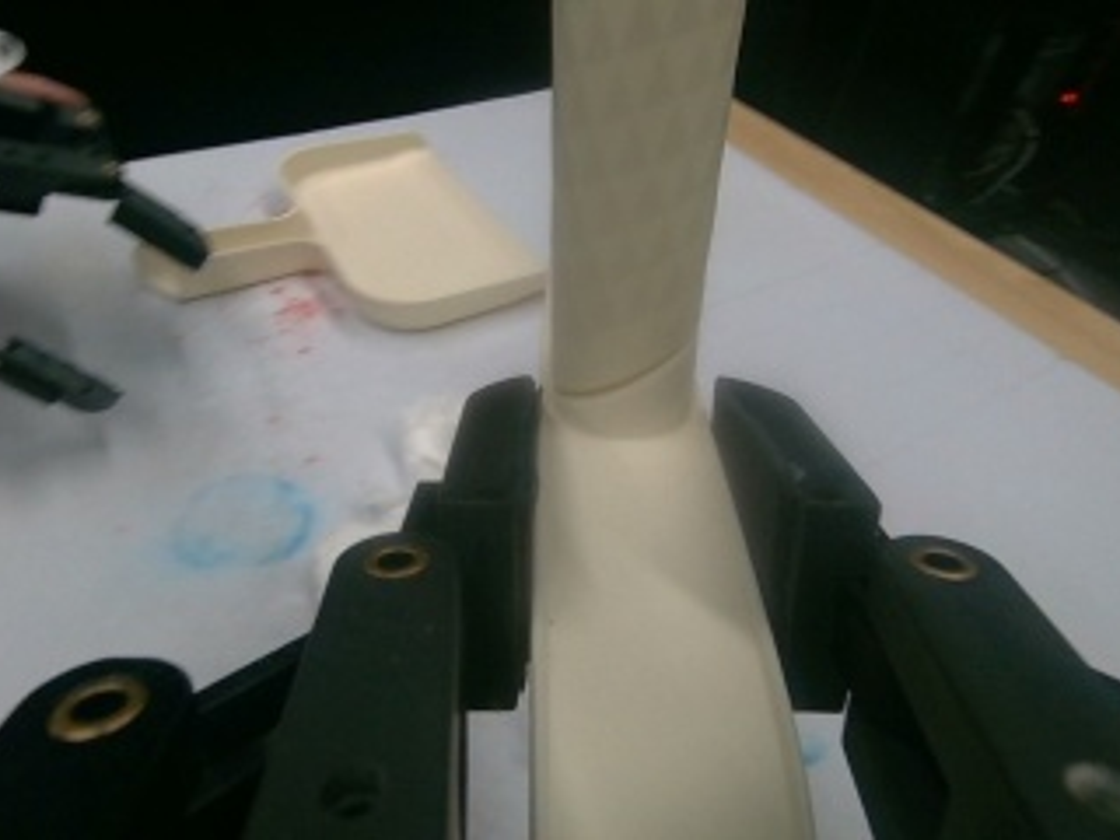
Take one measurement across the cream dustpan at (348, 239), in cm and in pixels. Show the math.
Physical size ≈ 18.5 cm
Edges: (142, 269), (496, 219)
Size in the image = √((496 − 142)² + (269 − 219)²) = 358 px
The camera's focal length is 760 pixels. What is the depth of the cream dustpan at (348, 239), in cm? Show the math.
Distance from the camera = focal length × physical size ÷ size in the image = 760 × 18.5 ÷ 358 = 39.3 cm
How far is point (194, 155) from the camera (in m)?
0.471
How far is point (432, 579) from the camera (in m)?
0.069
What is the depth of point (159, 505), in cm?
28.3
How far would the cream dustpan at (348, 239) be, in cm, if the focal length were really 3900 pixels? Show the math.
Distance from the camera = focal length × physical size ÷ size in the image = 3900 × 18.5 ÷ 358 = 201.5 cm
